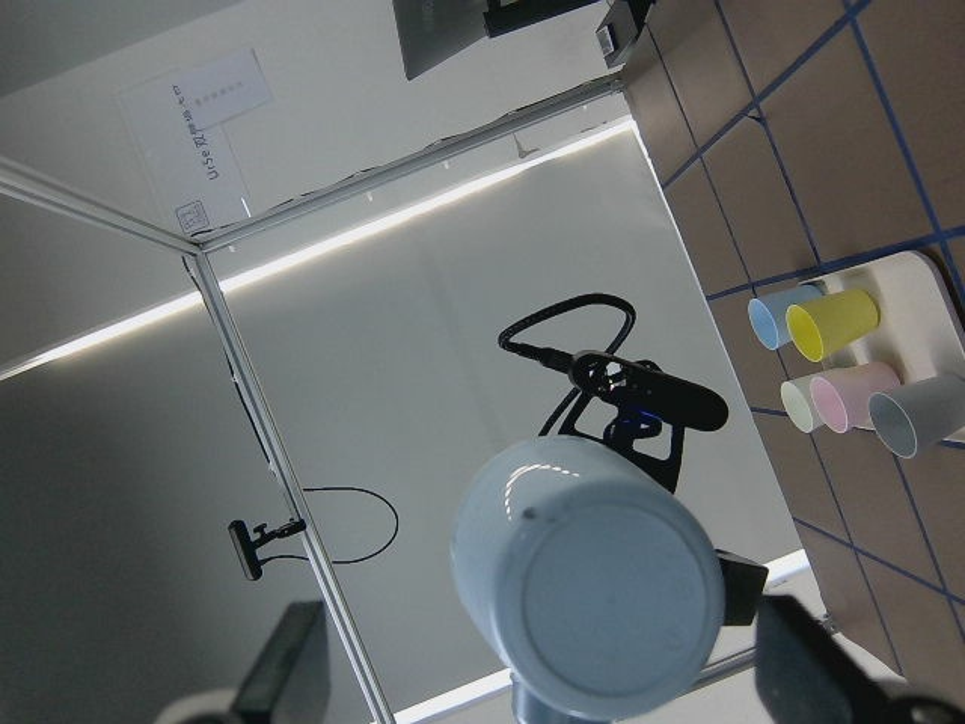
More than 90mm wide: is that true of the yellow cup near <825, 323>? No.
